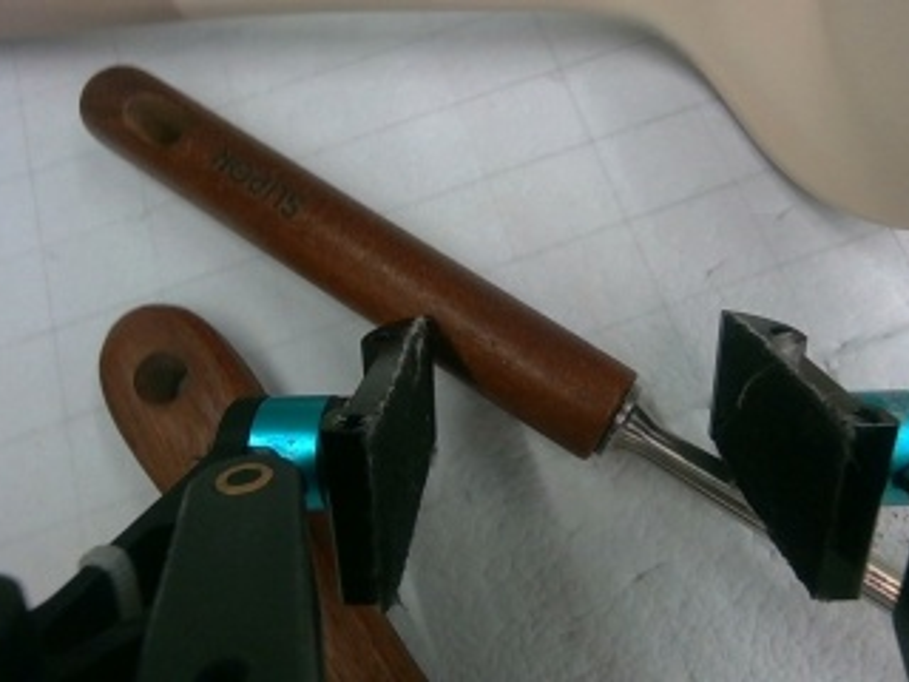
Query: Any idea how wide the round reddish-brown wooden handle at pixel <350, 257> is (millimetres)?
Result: About 17 millimetres, judging by the image.
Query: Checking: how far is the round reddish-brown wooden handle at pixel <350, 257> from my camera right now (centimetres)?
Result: Close to 11 centimetres.
